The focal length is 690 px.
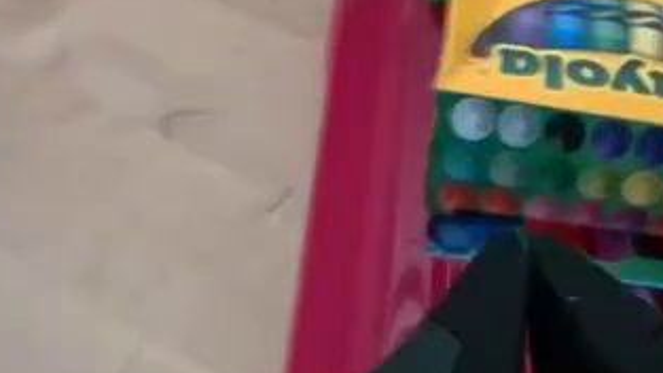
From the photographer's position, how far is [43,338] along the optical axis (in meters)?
0.196

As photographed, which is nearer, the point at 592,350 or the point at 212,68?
the point at 592,350

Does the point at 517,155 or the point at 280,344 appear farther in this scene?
the point at 280,344

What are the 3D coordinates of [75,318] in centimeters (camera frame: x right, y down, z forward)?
(-6.5, 3.4, 19.5)

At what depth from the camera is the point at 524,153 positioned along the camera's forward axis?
11.7 cm

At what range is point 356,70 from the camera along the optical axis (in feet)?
0.648

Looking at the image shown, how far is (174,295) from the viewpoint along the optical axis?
0.190 m

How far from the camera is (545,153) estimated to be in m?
0.116

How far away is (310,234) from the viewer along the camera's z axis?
0.606 ft

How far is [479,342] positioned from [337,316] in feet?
0.354

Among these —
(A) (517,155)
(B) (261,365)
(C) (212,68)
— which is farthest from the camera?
(C) (212,68)

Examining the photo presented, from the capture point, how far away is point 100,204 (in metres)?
0.208

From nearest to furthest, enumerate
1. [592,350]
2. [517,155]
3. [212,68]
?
[592,350]
[517,155]
[212,68]

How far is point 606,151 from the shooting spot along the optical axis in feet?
0.370

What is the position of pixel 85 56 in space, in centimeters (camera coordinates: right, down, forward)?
(-7.6, -4.2, 23.2)

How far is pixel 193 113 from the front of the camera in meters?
0.213

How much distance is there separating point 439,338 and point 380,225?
0.360 ft

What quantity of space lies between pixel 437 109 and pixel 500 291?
0.044m

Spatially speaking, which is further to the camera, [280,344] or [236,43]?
[236,43]

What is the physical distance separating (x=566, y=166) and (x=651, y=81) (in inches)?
0.84

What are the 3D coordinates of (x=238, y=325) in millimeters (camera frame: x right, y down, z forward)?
(-22, 35, 182)

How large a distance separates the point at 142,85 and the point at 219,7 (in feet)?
0.113

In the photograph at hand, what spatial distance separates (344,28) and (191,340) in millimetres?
96
